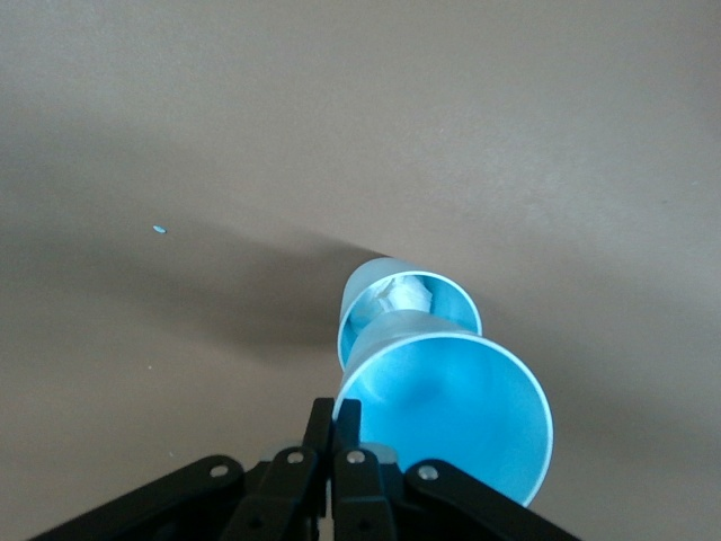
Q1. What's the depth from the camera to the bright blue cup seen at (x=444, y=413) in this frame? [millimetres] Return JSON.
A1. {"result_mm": 210}

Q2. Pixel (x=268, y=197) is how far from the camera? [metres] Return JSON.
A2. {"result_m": 0.278}

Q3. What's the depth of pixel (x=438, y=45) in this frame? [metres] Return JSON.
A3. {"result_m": 0.268}

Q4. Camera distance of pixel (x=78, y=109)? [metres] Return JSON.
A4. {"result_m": 0.252}

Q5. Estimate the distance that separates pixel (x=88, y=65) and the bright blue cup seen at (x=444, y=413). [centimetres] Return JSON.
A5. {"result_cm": 27.2}

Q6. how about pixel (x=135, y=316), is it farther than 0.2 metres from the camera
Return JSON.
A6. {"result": true}

